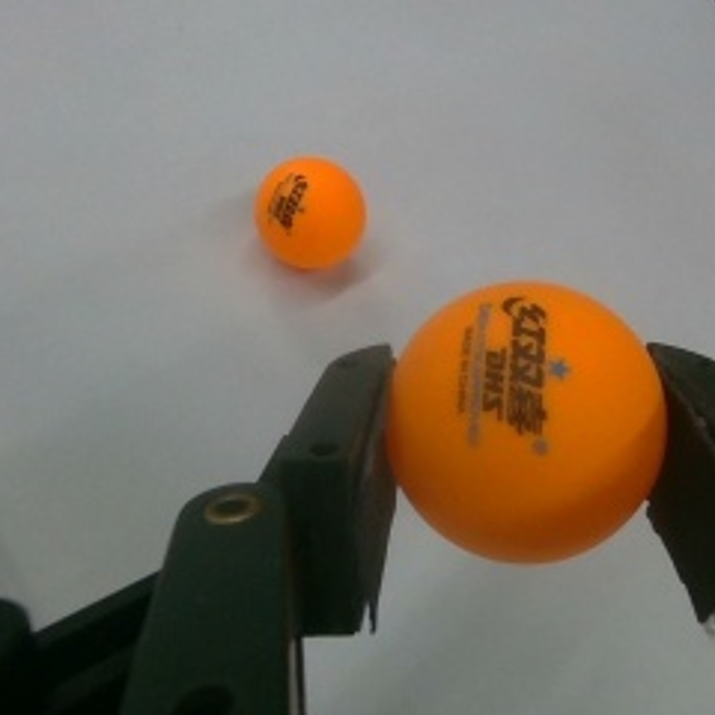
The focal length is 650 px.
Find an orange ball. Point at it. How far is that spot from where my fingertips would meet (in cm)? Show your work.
Where the fingertips would meet: pixel (511, 400), depth ≈ 11.4 cm
Orange ball: pixel (528, 403), depth ≈ 6.9 cm
Ahead = object depth − fingertip depth = 6.9 − 11.4 = -4.5 cm
Right of the fingertips ≈ -0.2 cm
Down from the fingertips ≈ -0.3 cm
Straight-line distance = √(ahead² + right² + down²) = √((-4.5)² + (-0.2)² + (-0.3)²) = 4.5 cm
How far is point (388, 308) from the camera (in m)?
0.250
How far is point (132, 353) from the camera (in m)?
0.210
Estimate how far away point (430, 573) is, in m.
0.198
